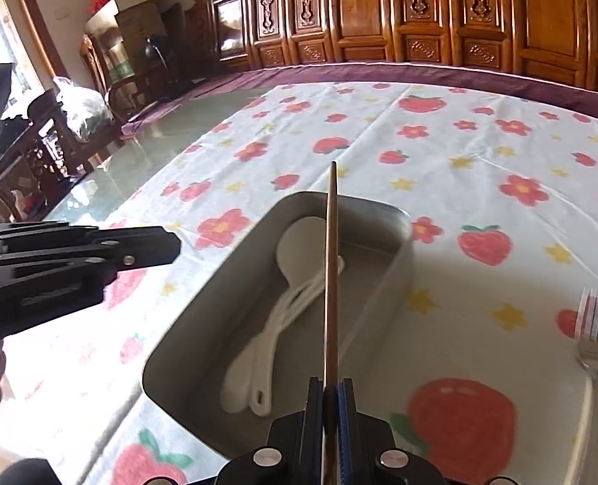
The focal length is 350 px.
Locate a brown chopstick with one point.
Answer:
(332, 273)

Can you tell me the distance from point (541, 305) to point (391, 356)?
12.7cm

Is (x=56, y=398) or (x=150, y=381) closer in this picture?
(x=150, y=381)

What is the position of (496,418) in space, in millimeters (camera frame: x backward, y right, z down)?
(-170, 123, 106)

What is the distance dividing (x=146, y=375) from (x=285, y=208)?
0.178m

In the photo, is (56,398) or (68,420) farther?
(56,398)

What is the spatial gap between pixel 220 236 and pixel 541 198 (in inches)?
13.84

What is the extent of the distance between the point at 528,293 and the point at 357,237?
15.3 centimetres

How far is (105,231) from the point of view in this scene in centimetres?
17.6

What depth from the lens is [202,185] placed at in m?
0.491

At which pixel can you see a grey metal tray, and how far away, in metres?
(197,335), 0.245 metres

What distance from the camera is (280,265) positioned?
290 millimetres

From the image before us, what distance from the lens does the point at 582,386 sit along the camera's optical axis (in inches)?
6.39

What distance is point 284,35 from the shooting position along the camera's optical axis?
1385 millimetres

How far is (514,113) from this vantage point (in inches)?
17.99

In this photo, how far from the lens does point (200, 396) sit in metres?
0.239

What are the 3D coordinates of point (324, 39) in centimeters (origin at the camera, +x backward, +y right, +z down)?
(-129.1, 8.7, -86.8)

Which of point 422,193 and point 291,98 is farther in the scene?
point 291,98

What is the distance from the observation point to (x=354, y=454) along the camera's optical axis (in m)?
0.073
